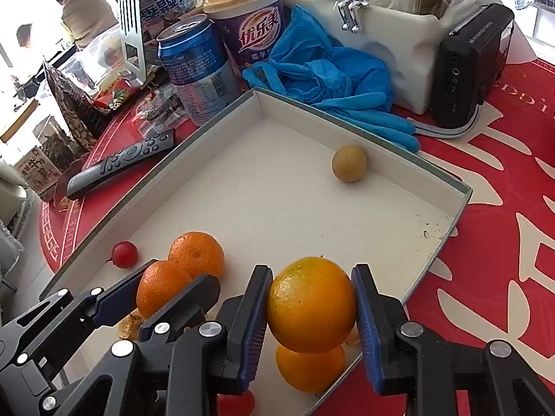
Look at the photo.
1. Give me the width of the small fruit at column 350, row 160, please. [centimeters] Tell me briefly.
I'd estimate 2.5cm.
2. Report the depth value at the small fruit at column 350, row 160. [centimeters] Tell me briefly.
I'd say 20.6cm.
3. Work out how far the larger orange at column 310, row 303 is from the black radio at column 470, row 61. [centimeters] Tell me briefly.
Estimated: 19.5cm.
